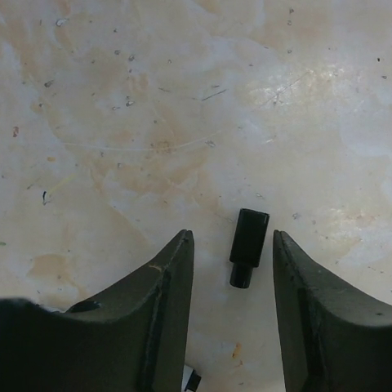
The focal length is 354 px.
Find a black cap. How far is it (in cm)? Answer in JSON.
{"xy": [248, 247], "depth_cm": 15.5}
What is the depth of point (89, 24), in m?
0.165
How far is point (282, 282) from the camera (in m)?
0.115
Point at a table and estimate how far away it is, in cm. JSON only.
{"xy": [388, 123], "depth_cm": 15.3}
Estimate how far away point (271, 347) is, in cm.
16.1
